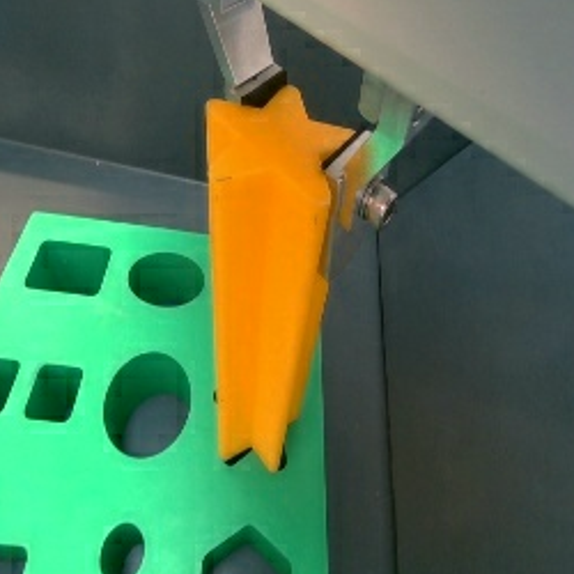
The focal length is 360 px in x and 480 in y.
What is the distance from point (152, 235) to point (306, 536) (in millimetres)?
197

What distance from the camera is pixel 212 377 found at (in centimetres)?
23.3

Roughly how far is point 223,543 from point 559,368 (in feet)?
0.697

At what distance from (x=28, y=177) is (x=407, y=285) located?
38.3 centimetres

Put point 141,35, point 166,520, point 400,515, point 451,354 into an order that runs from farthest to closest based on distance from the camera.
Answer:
point 141,35, point 451,354, point 400,515, point 166,520

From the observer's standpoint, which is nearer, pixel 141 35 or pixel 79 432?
pixel 79 432

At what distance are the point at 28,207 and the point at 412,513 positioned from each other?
0.390 metres

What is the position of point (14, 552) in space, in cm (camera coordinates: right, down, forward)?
(-14.1, 10.4, 18.2)

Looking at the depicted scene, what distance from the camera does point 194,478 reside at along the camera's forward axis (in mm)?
204

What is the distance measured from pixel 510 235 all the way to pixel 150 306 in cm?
27.1

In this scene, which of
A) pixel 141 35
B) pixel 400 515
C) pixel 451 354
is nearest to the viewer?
pixel 400 515

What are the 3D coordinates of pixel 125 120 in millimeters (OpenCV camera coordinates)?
(-166, -128, 362)

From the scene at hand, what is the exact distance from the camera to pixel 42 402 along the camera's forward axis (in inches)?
8.83

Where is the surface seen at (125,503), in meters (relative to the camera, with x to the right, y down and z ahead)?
(-0.088, 0.089, 0.192)

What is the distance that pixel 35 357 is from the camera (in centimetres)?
22.3

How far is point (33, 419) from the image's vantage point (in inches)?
8.45

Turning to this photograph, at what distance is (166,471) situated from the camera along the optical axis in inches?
7.99

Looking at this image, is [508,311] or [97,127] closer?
[508,311]

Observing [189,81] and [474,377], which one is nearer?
[474,377]

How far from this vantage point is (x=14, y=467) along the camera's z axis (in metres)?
0.193

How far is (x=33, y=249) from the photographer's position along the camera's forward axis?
26.0 centimetres

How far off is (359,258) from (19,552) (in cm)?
30.8

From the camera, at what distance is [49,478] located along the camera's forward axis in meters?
0.193
